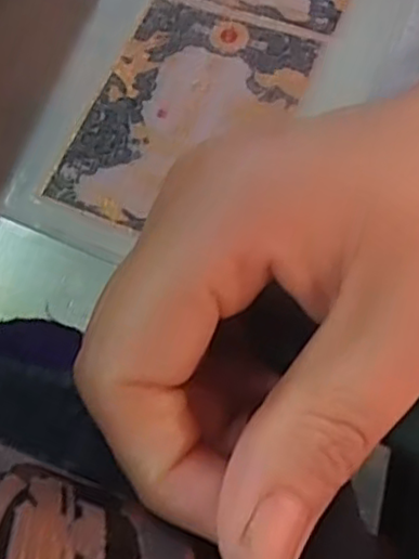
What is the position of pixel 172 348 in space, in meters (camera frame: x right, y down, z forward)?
(-0.007, 0.012, 0.130)

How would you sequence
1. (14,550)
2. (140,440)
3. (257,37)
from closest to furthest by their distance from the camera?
(14,550), (140,440), (257,37)

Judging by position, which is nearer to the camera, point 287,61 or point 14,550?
point 14,550

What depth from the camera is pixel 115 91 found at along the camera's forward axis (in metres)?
0.356

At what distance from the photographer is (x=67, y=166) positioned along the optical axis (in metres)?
0.339

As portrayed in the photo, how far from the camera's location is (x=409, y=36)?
37.7 cm

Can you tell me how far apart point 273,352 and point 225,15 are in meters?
0.271

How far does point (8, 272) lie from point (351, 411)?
0.724ft

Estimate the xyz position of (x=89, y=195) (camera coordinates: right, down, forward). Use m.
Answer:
(-0.057, -0.040, 0.333)

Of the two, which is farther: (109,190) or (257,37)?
(257,37)

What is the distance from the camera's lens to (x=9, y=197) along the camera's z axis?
33.2 centimetres

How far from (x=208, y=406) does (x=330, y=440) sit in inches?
1.29

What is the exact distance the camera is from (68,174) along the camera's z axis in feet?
1.106

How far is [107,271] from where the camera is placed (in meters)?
0.318

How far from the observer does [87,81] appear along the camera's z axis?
1.182 ft

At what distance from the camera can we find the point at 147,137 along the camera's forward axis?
0.347 m

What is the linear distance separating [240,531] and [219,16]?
317mm

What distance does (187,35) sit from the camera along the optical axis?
0.373 metres

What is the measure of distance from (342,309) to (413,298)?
0.043ft

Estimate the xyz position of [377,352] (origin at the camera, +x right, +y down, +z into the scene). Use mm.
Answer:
(31, 13, 134)

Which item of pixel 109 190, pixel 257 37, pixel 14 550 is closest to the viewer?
pixel 14 550

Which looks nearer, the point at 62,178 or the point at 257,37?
the point at 62,178
